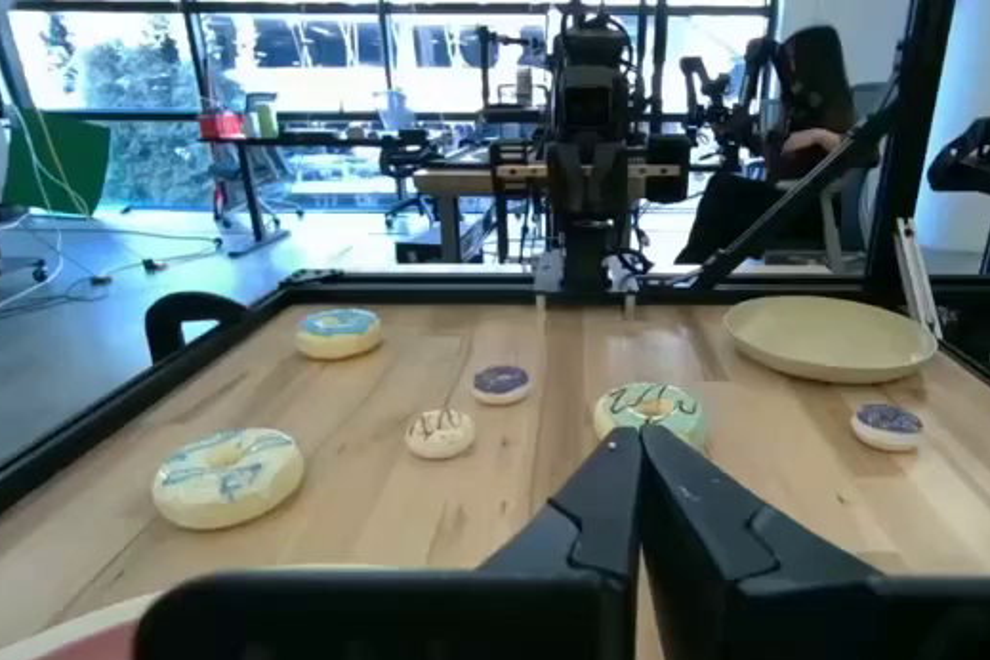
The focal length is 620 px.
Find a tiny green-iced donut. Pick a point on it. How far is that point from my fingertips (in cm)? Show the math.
Where the fingertips would meet: pixel (643, 458), depth ≈ 11.0 cm
Tiny green-iced donut: pixel (643, 403), depth ≈ 46.0 cm
Forward = object depth - fingertip depth = 46.0 - 11.0 = 35.0 cm
Right of the fingertips ≈ 3.3 cm
Down from the fingertips ≈ 2.0 cm
Distance = sqrt(forward^2 + right^2 + down^2) = sqrt(35.0^2 + 3.3^2 + 2.0^2) = 35.2 cm
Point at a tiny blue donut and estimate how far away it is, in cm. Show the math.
Position in the image: (338, 332)
Opposite edges: (298, 334), (380, 334)
Span in the image = 380 - 298 = 82 px
Physical span ≈ 7.7 cm
Depth = focal length * physical span / span in the image = 620 * 7.7 / 82 = 58.2 cm
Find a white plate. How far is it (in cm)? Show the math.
Position in the image: (830, 340)
Opposite edges: (728, 327), (934, 353)
Span in the image = sqrt((934 - 728)^2 + (353 - 327)^2) = 208 px
Physical span ≈ 19.3 cm
Depth = focal length * physical span / span in the image = 620 * 19.3 / 208 = 57.5 cm
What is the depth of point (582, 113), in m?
0.57
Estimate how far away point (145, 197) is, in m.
4.75
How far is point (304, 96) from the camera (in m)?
4.21
